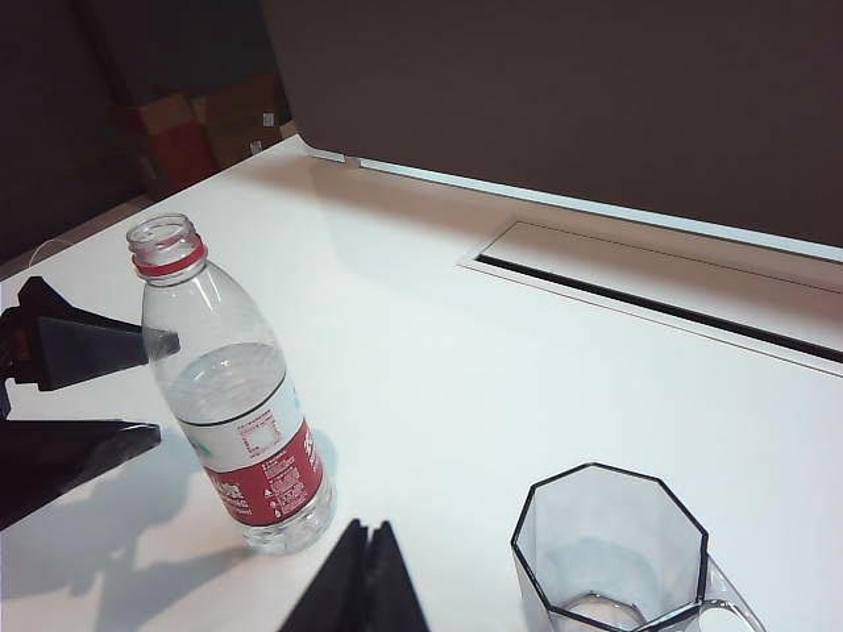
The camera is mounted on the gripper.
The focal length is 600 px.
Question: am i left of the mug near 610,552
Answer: Yep

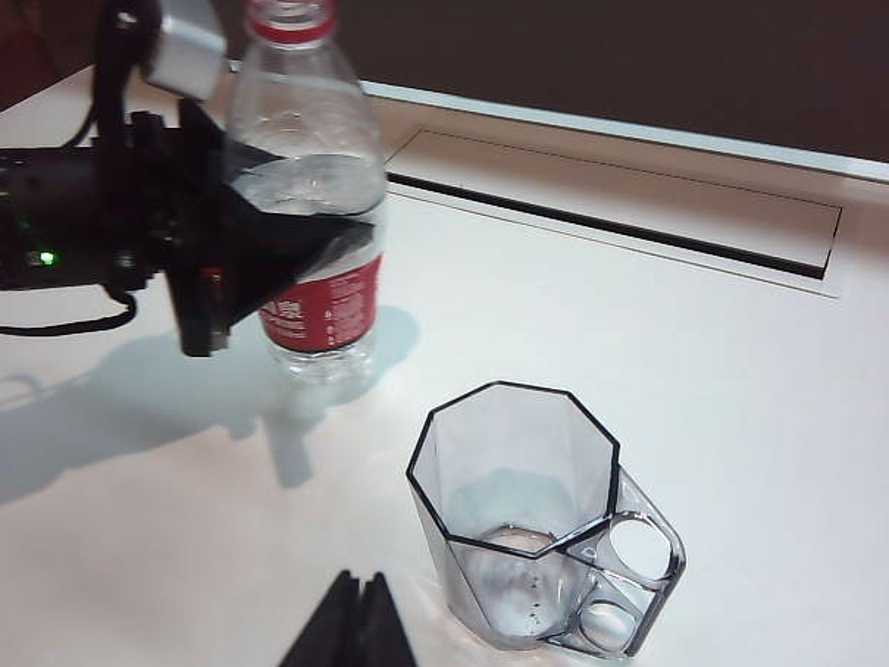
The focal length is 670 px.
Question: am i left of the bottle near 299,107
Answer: Nope

